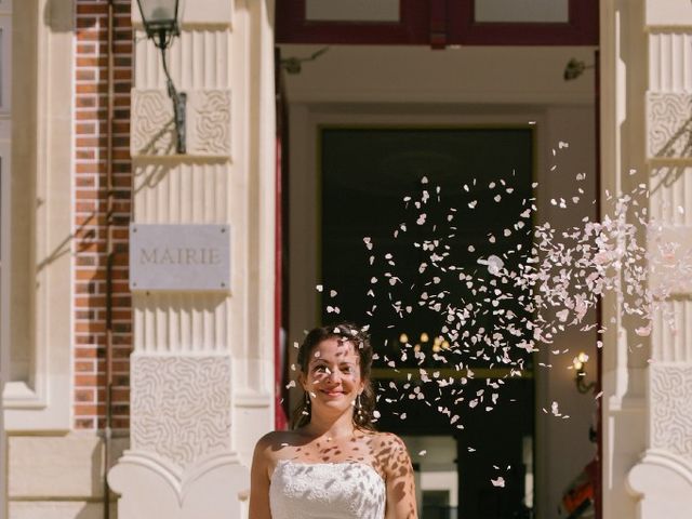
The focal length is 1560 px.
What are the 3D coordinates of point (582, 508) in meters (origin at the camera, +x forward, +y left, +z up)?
(11.41, -1.72, -1.82)

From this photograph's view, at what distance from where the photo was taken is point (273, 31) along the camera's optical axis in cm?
933

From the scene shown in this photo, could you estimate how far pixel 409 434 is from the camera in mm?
12922

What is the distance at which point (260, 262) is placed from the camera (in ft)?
29.5

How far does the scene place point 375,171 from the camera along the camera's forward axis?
508 inches

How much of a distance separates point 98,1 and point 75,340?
197 cm

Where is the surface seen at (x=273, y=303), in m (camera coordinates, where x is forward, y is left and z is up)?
(9.23, 0.43, -0.26)

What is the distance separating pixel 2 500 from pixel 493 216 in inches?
207

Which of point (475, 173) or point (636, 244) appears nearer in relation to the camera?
point (636, 244)

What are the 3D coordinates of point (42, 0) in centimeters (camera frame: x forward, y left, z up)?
(908, 176, 150)

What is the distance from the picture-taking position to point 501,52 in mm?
12547

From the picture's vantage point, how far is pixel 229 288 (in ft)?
29.0

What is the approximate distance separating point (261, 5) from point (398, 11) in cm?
91

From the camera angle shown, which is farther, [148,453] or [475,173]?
[475,173]

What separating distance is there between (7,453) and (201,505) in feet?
3.95

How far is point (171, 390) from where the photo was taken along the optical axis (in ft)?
28.9

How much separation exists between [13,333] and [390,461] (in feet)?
14.5

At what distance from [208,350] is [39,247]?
1.16 m

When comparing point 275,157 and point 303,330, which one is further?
point 303,330

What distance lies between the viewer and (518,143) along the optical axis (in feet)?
42.4

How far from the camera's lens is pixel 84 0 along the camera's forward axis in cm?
912
